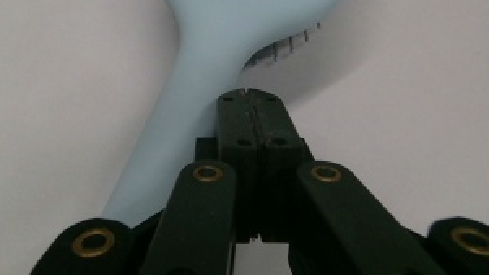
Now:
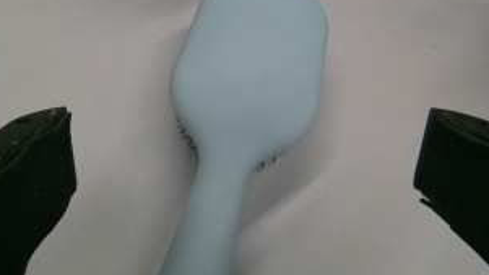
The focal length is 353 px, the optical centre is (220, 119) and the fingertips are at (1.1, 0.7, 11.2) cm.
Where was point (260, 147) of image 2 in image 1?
[264, 24]
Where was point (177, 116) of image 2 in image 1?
out of view
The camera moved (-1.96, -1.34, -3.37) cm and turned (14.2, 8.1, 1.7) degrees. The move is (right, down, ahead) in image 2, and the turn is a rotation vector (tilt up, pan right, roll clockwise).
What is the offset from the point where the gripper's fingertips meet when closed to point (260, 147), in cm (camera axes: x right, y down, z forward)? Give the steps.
In image 1: (264, 24)
Lens distortion: small
With the camera's turn undone = (264, 24) rotated by (-14.2, -8.1, -1.7) degrees = (212, 114)
Disparity in x = 212 - 260 = -48 px
Pixels from centre = 212 - 220 = -8 px
Depth = (focal length * move right - pixels from centre * move ahead) / disparity = (353 * (-1.96) - (-8) * (-3.37)) / (-48) = (-691.88 - 26.96) / (-48) = -718.84 / (-48) = 15.0 cm
Right of the camera = (x - centre x) * depth / focal length = (260 - 220) * 15.0 / 353 = 1.7 cm
Down from the camera = (y - centre y) * depth / focal length = (147 - 119) * 15.0 / 353 = 1.2 cm
Offset = (right, down, depth) - fingertips = (1.7, 1.2, 15.0) - (1.1, 0.7, 11.2) = (0.6, 0.5, 3.8) cm
Between the fingers? no
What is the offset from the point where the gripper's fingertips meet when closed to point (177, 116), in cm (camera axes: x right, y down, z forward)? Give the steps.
In image 1: out of view, so can't triangulate
Estimated depth: about 15.7 cm
Right of the camera = (x - centre x) * depth / focal length = (177 - 220) * 15.7 / 353 = -1.9 cm
Down from the camera = (y - centre y) * depth / focal length = (116 - 119) * 15.7 / 353 = -0.1 cm
Offset = (right, down, depth) - fingertips = (-1.9, -0.1, 15.7) - (1.1, 0.7, 11.2) = (-3.0, -0.8, 4.5) cm
Between the fingers? no
